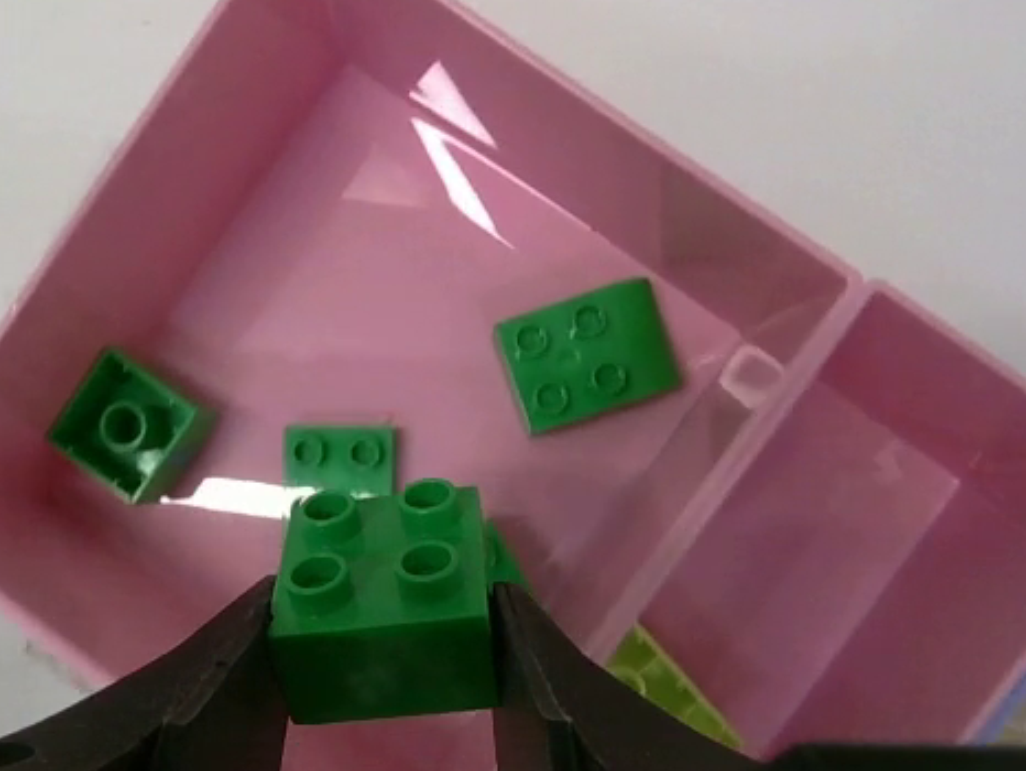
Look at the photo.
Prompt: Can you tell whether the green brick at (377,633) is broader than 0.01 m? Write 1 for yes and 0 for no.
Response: 1

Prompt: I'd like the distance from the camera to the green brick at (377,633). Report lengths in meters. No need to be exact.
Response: approx. 0.12 m

